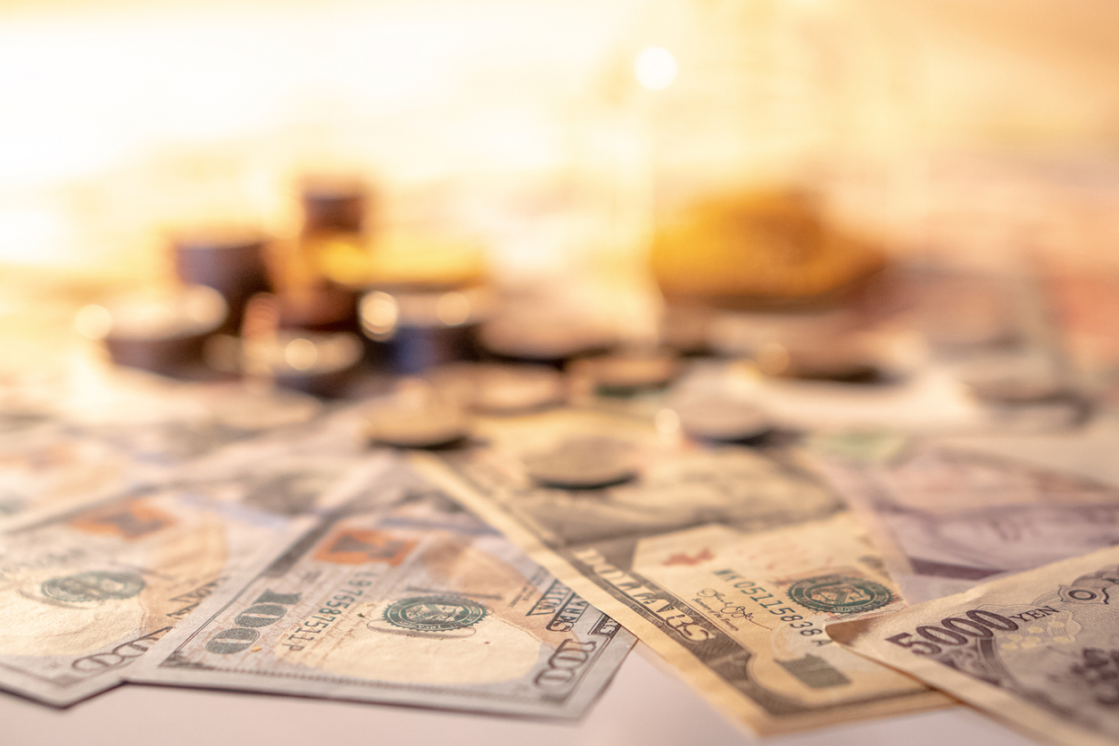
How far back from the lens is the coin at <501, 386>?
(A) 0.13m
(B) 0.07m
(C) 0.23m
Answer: C
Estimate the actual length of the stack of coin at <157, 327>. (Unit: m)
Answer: 0.03m
